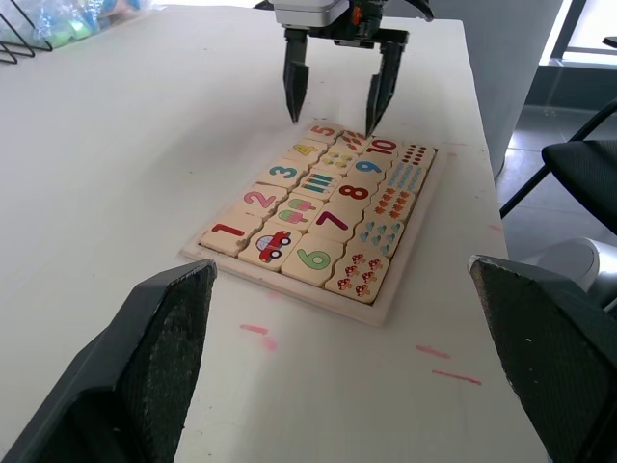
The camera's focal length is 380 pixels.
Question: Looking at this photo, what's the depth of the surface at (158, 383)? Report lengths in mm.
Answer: 66 millimeters

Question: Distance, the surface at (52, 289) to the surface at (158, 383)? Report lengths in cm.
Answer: 18.4 centimeters

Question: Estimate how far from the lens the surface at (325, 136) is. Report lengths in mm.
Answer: 341 millimeters

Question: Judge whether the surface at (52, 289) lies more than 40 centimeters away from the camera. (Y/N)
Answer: N

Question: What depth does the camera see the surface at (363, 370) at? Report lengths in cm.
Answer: 17.7 centimeters

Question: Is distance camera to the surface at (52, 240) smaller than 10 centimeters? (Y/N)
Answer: N

